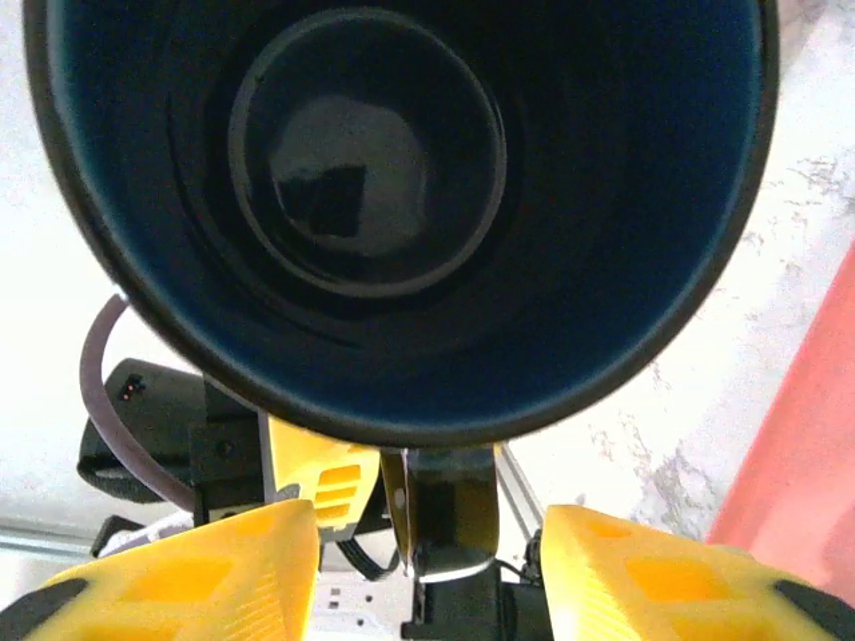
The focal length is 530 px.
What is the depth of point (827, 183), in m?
0.322
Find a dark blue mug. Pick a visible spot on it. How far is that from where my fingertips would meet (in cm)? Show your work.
Where the fingertips would meet: at (430, 527), depth ≈ 9.3 cm
Dark blue mug: at (420, 223), depth ≈ 12.3 cm
Forward = object depth - fingertip depth = 12.3 - 9.3 = 3.0 cm
Right of the fingertips ≈ -0.2 cm
Down from the fingertips ≈ -6.0 cm
Straight-line distance = √(forward² + right² + down²) = √(3.0² + (-0.2)² + (-6.0)²) = 6.7 cm
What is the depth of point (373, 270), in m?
0.122
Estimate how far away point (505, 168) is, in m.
0.121
